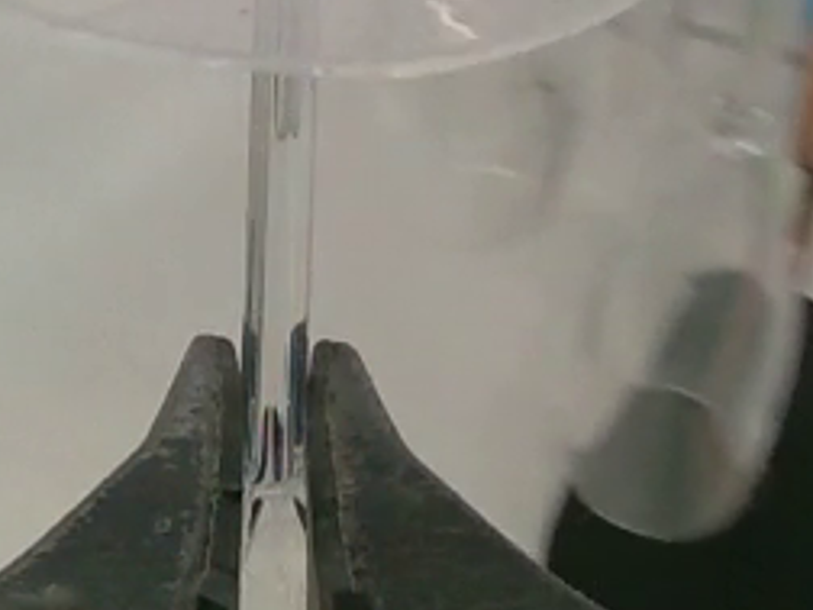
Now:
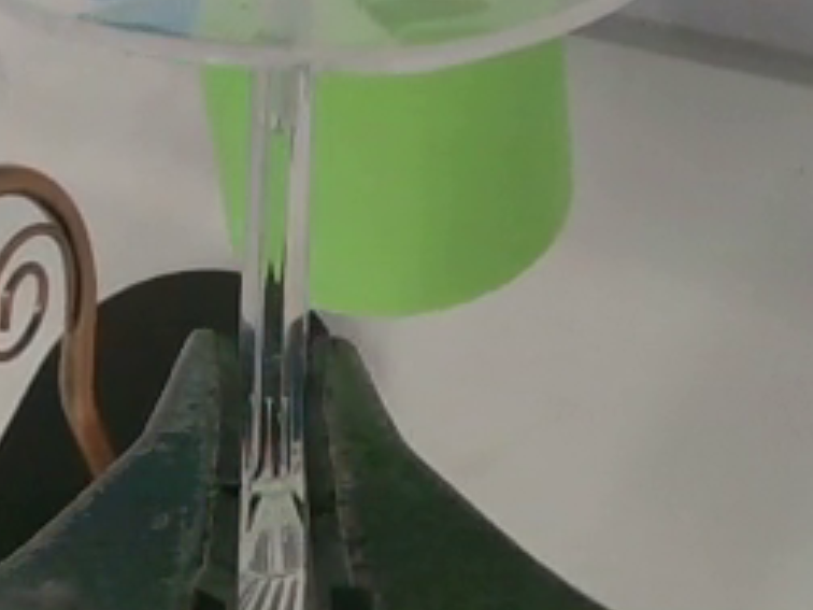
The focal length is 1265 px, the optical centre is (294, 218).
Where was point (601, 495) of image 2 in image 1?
out of view
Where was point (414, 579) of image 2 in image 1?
on the gripper
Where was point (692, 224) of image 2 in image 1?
out of view
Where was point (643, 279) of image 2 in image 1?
out of view
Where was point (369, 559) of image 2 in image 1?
on the gripper
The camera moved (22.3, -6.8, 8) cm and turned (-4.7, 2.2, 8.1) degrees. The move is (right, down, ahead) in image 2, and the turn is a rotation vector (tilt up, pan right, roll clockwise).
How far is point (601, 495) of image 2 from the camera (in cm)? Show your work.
Match in image 1: out of view, so can't triangulate
Depth by eye ≈ 43.9 cm
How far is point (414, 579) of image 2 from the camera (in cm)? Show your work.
Match in image 1: it moves with the camera, so can't triangulate
Depth by eye ≈ 8.1 cm
